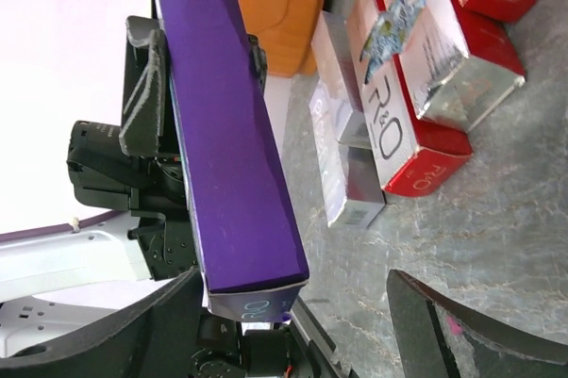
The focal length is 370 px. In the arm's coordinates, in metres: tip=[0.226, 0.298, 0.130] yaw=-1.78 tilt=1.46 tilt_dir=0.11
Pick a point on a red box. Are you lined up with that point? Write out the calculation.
Red box: pixel (418, 155)
Where the gripper would land if lowered vertically: (521, 294)
Gap right in the image ≈ -0.016 m
Gap up in the image ≈ 0.084 m
Image right, in the arm's axes = (cos(yaw), sin(yaw)) = (cos(-1.78), sin(-1.78)) = (-0.208, -0.978)
Image up, in the arm's axes = (-sin(yaw), cos(yaw)) = (0.978, -0.208)
Move = gap right × image right + gap up × image up = -0.016 × (-0.208, -0.978) + 0.084 × (0.978, -0.208) = (0.085, -0.002) m
New position = tip + move = (0.226, 0.298) + (0.085, -0.002) = (0.311, 0.296) m
Distance to move = √(0.085² + (-0.002)²) = 0.085 m
Lined up (within 0.02 m)? 0.085 ≥ 0.02, so no
